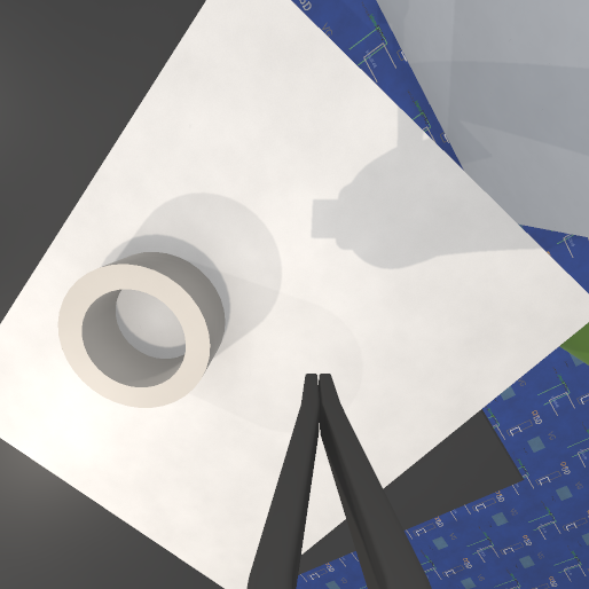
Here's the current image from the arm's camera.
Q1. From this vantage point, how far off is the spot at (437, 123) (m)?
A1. 0.952

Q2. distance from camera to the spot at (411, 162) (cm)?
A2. 26.7

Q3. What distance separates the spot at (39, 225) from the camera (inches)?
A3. 11.6

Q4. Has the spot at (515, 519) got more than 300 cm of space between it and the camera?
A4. No.

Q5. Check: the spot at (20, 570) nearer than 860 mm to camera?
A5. Yes.

